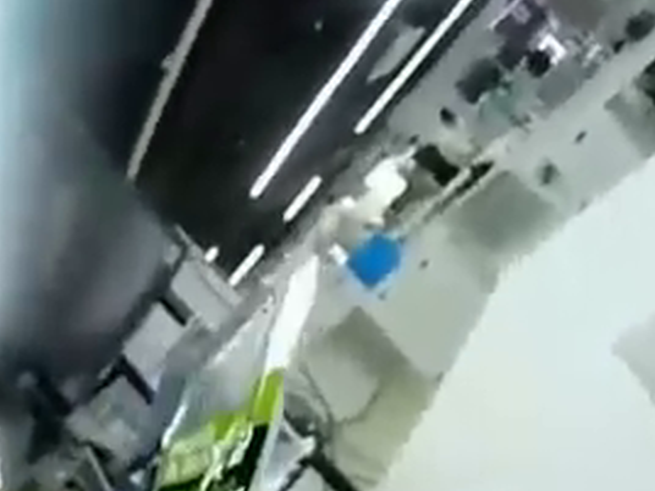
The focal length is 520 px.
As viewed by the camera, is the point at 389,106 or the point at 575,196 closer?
the point at 575,196

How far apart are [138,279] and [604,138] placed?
2178 mm

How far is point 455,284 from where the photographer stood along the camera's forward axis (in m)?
2.778

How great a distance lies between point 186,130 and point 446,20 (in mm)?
2760

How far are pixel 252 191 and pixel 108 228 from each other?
183.67 inches

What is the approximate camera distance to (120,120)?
3.108 m

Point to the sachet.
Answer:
(226, 455)

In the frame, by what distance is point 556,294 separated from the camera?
858 mm

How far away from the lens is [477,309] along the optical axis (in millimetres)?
2764

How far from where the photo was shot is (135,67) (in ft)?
9.534

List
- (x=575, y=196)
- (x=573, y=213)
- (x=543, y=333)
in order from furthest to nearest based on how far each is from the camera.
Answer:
(x=575, y=196) → (x=573, y=213) → (x=543, y=333)

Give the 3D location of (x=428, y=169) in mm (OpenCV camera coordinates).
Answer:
(1040, -775, 5161)

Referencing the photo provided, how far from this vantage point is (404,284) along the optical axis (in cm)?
298.0

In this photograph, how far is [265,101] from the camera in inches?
174.21

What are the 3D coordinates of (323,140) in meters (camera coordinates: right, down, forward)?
(-0.008, -1.070, 5.242)

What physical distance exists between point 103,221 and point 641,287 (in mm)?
732

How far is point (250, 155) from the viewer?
4871 millimetres

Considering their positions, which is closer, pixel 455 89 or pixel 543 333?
pixel 543 333
